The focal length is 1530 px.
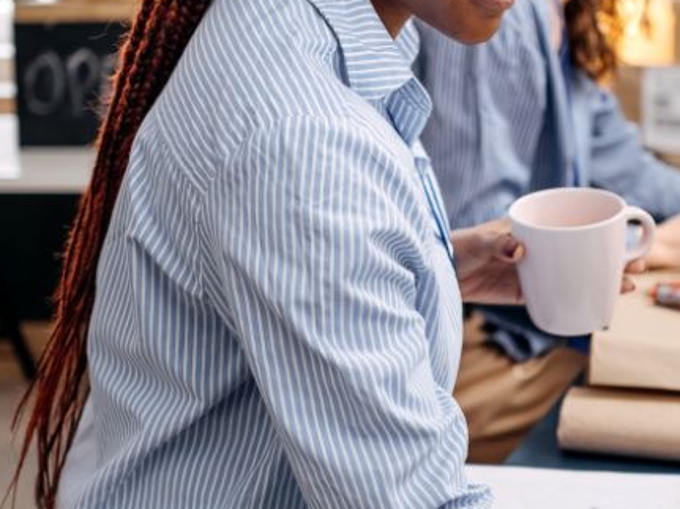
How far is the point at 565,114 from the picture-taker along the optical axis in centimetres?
217

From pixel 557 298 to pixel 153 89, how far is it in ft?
1.35

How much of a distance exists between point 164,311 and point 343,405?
0.18 meters

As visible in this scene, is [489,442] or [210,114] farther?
[489,442]

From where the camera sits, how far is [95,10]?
3771 millimetres

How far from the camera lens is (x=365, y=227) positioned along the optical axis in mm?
941

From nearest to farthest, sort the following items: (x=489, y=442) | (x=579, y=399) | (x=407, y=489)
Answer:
(x=407, y=489) < (x=579, y=399) < (x=489, y=442)

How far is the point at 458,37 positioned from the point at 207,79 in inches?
8.6

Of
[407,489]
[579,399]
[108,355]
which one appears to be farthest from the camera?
[579,399]

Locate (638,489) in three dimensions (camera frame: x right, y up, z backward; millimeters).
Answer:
(254, -200, -1291)

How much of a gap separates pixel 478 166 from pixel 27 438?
89cm

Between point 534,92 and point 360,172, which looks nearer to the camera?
point 360,172

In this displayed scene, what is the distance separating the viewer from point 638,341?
4.81 ft

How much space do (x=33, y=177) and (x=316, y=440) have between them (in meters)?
2.66

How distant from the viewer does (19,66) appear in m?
3.81

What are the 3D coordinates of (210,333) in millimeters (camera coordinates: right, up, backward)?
(-87, -53, -1036)

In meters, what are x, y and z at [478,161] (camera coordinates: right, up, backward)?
(0.18, 0.12, -2.01)

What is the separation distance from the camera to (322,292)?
0.93 meters

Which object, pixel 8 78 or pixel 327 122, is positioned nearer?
pixel 327 122

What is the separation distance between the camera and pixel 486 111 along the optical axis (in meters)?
2.02

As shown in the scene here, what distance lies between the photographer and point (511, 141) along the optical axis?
2094mm

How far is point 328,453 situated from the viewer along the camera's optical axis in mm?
928

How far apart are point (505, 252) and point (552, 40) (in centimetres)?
76
